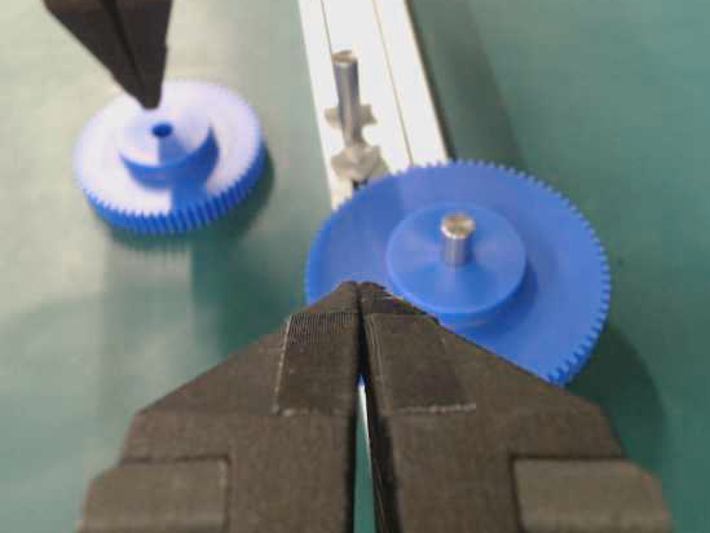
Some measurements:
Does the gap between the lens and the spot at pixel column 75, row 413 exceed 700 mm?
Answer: No
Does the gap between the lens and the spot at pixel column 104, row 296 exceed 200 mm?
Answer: Yes
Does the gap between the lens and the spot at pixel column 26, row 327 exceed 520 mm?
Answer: No
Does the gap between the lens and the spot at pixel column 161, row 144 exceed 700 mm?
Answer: No
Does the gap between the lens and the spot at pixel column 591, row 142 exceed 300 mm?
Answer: Yes
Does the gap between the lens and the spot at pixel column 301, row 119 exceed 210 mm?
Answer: Yes
